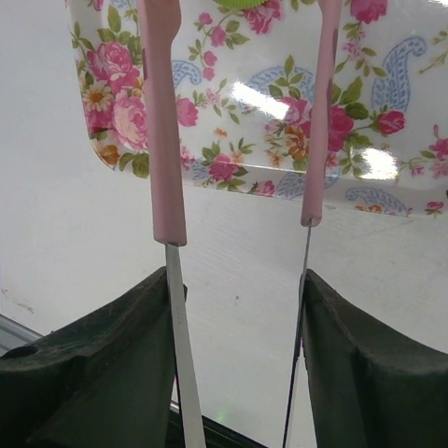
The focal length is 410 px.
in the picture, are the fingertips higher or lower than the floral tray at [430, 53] Lower.
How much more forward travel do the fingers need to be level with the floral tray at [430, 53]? 0.095 m.
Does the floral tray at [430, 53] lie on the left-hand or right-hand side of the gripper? Right.
